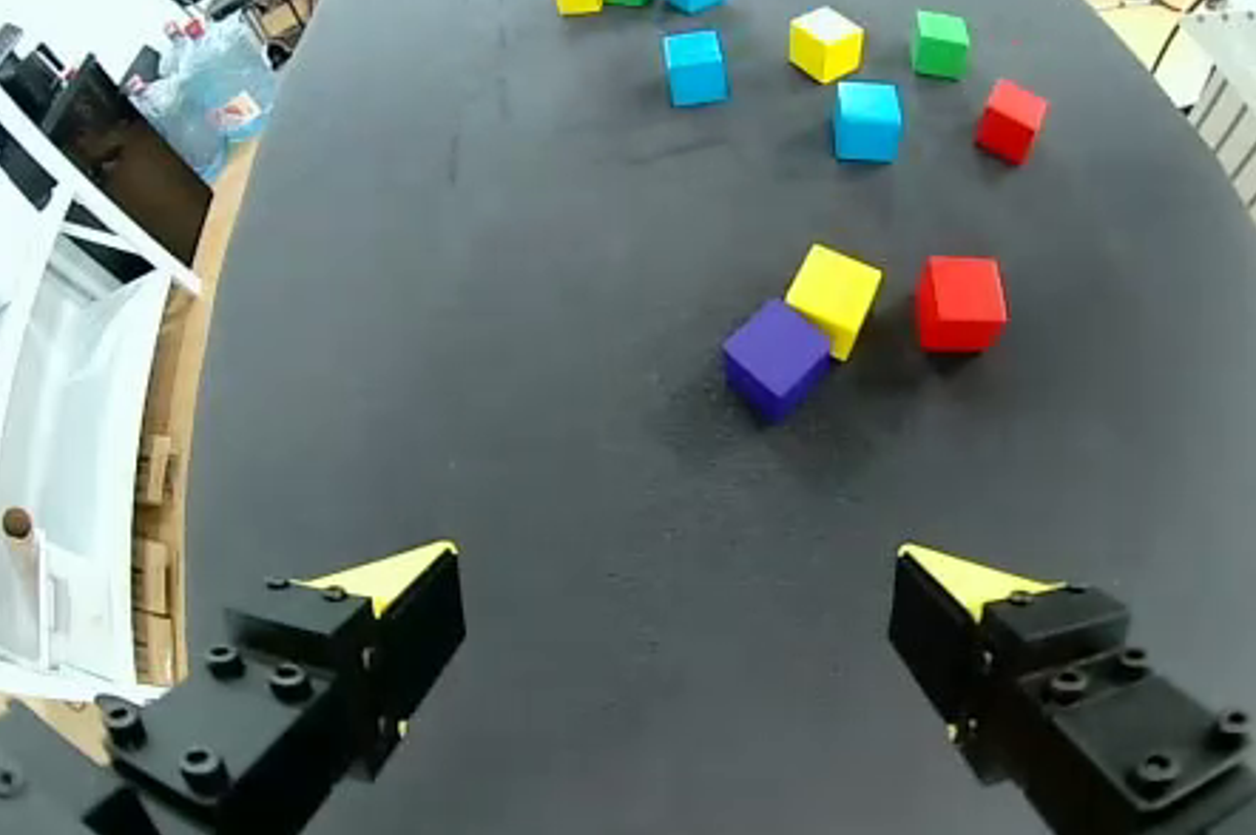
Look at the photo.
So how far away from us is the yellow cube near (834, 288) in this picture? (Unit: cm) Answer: Approximately 22.7 centimetres.
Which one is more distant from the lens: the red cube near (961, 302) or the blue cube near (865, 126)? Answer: The blue cube.
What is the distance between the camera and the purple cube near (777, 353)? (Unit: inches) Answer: Approximately 8.6 inches.
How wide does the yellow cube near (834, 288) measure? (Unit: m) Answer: Approximately 0.032 metres.
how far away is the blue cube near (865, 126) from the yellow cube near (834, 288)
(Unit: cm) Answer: Approximately 9.9 centimetres.
